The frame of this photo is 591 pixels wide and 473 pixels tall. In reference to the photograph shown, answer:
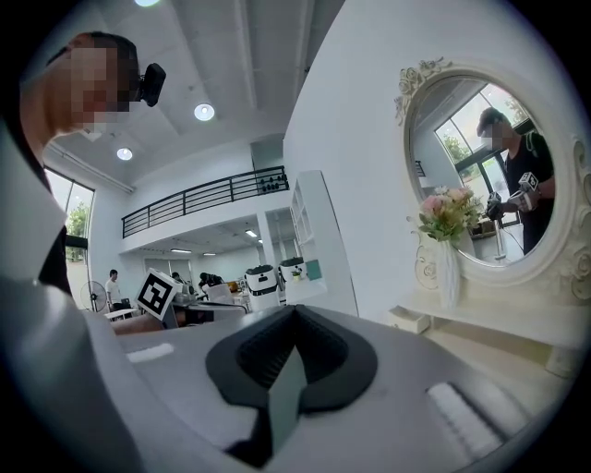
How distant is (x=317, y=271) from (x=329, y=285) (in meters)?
0.567

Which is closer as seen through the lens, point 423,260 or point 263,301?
point 423,260

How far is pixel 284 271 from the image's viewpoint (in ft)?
7.912

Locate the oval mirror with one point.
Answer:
(484, 148)

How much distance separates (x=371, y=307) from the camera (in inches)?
36.31

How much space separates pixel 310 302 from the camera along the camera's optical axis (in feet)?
3.862

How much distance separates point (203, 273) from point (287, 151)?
3.739 meters

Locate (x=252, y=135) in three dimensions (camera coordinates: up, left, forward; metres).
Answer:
(3.244, 1.368, 3.797)

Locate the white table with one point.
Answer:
(503, 348)

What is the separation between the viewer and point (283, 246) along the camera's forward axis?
4679mm

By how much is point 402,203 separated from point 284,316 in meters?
0.654

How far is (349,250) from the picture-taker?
1.156 meters

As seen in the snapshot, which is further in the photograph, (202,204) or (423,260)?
(202,204)

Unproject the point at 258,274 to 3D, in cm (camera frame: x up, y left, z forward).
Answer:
(-70.5, 68.0, 245.5)

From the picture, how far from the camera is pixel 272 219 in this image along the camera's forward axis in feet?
12.765

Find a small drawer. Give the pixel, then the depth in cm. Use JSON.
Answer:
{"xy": [408, 321], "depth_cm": 34.5}

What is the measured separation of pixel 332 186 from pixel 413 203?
82.5 cm

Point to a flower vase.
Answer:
[449,267]

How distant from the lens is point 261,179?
3.690 metres

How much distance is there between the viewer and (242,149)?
3.918 meters

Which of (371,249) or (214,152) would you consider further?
(214,152)
